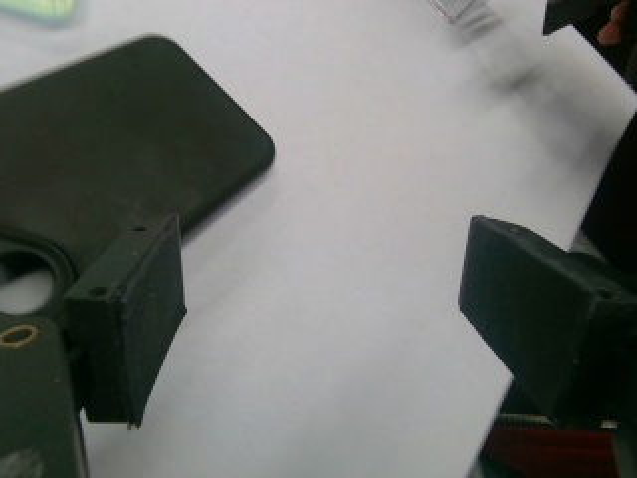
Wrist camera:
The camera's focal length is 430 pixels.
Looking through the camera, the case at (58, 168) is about 132 millimetres away.
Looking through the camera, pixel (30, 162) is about 128 millimetres away.
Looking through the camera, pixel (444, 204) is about 250 millimetres away.
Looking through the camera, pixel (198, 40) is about 204 millimetres away.
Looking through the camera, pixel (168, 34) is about 195 millimetres away.
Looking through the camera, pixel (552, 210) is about 312 millimetres away.
